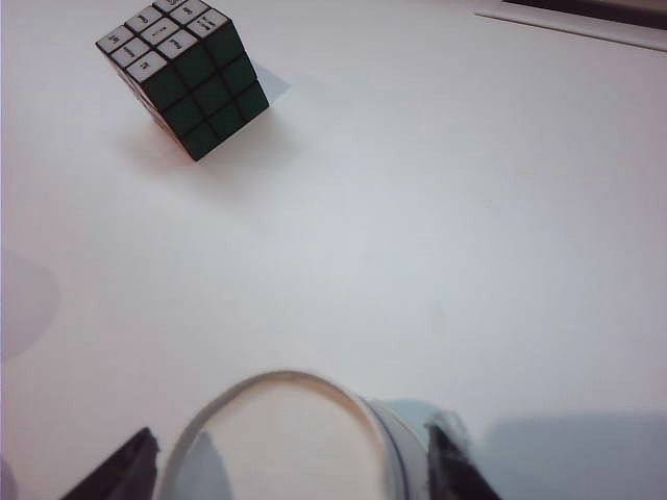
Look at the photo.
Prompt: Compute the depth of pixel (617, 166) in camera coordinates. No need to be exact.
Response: 22 centimetres.

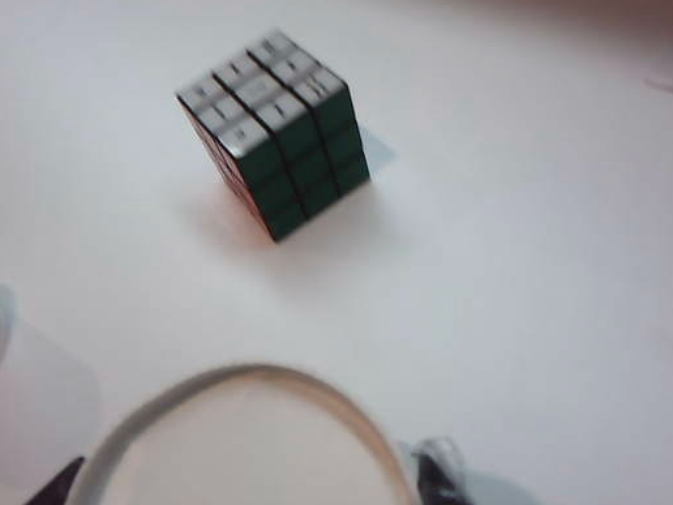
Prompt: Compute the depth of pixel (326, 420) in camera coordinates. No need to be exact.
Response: 9 centimetres.

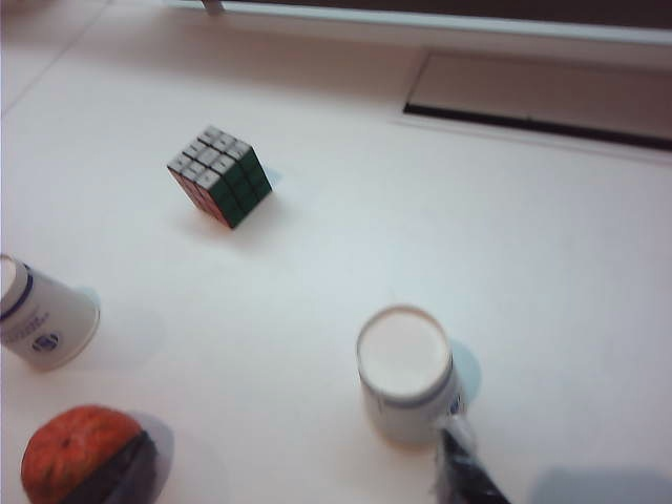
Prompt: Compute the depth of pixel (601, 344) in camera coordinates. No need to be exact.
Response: 34 centimetres.

